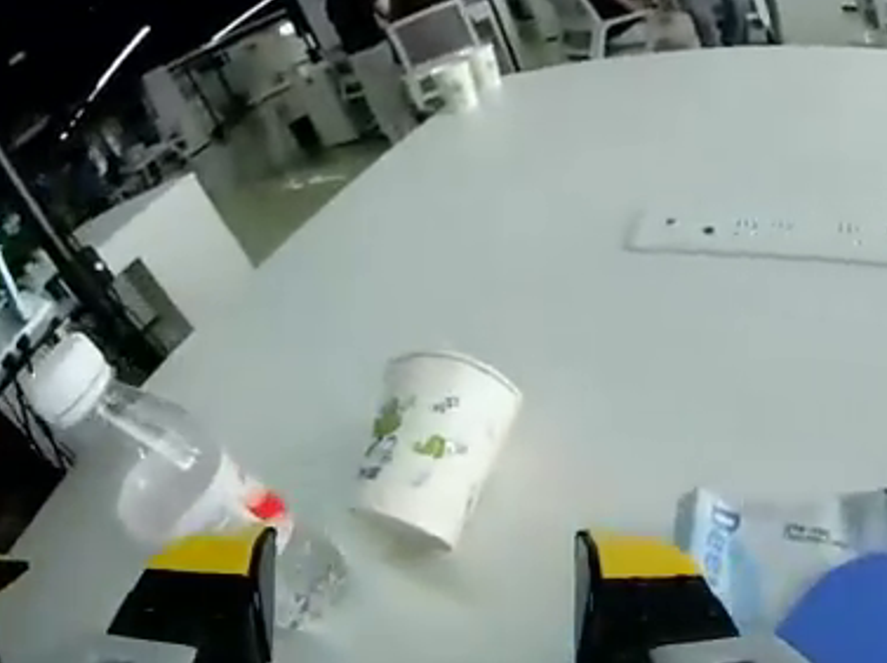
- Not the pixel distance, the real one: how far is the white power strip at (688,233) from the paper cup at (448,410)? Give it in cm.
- 24 cm
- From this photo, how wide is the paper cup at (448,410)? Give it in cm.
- 6 cm
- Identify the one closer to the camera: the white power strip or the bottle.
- The bottle
